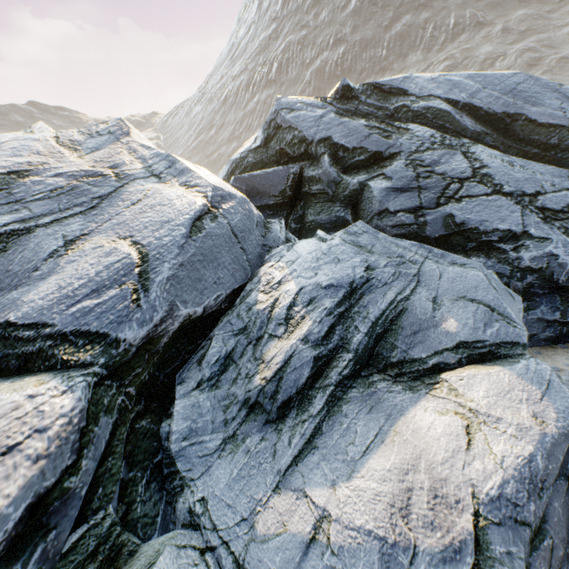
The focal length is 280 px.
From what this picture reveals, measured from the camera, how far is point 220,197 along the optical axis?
7059mm

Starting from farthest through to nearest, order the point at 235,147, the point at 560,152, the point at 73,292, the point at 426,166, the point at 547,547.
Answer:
the point at 235,147 → the point at 560,152 → the point at 426,166 → the point at 73,292 → the point at 547,547

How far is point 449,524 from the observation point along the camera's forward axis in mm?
2857

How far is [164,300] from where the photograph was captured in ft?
15.6

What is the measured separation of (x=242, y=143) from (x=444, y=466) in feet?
257

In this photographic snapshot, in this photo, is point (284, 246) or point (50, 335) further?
point (284, 246)

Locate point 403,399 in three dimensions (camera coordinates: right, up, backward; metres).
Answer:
(1.74, -1.68, -4.16)

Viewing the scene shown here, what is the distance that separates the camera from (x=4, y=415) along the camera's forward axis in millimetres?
3311

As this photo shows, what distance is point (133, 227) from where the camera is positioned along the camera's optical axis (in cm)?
620

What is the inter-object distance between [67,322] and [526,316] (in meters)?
9.98

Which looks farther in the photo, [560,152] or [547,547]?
[560,152]

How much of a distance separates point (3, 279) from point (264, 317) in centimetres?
508

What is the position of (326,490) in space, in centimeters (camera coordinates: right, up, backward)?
(52, -253, -350)

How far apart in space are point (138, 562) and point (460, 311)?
5820 millimetres

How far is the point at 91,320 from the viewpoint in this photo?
4.40 meters

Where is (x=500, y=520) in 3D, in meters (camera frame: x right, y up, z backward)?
(2.18, -2.38, -2.87)

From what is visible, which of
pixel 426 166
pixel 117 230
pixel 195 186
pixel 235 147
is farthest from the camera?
pixel 235 147

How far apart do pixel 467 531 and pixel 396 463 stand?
2.73ft

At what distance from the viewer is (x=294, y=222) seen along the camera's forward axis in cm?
1162

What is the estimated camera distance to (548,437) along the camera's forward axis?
3.24m

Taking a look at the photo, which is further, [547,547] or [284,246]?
[284,246]

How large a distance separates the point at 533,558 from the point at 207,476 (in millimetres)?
3837

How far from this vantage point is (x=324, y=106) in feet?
36.6
